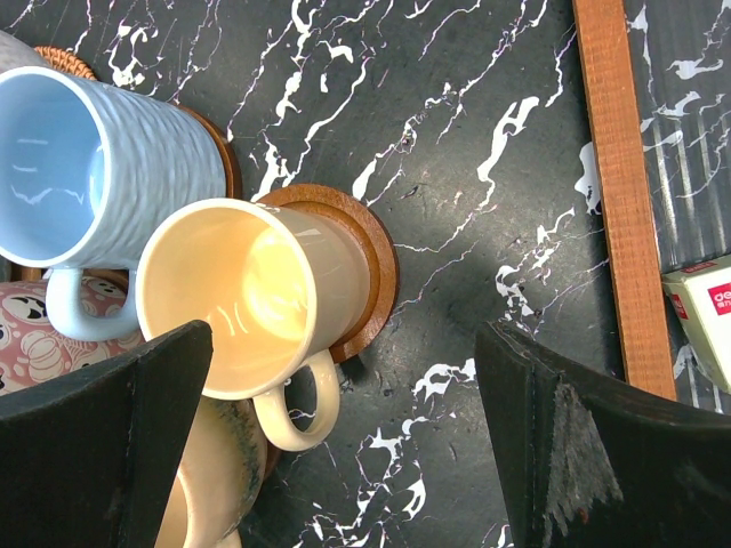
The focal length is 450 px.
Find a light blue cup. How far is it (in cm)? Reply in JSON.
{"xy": [72, 154], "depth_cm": 25.2}
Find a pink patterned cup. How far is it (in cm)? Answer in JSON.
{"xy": [37, 354], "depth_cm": 21.6}
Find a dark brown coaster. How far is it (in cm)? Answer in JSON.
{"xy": [328, 202], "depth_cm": 26.1}
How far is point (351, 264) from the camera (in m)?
0.23
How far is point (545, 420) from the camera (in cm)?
9.5
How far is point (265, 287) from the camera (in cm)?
22.2
